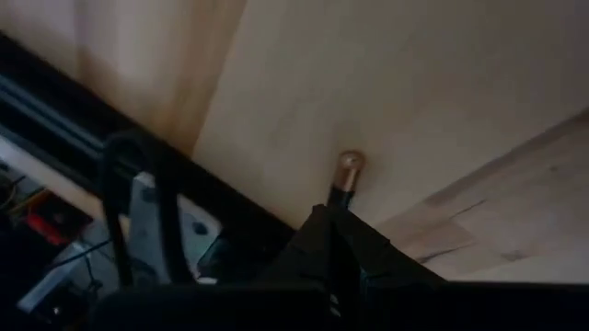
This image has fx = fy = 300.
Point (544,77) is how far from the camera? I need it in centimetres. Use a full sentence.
Along the camera's viewing axis, point (544,77) is 7.5 centimetres out.
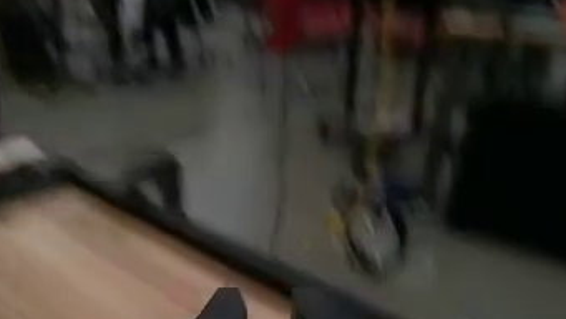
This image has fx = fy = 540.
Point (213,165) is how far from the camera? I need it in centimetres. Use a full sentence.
Along the camera's viewing axis, point (213,165) is 306.2 centimetres out.
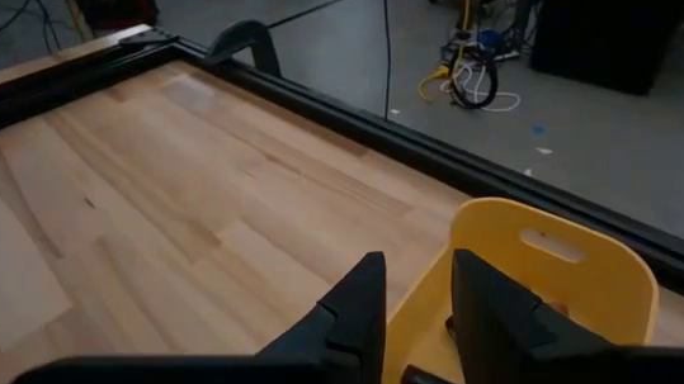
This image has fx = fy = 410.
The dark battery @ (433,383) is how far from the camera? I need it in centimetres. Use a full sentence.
Along the camera's viewing axis, the dark battery @ (433,383) is 20.3 centimetres out.
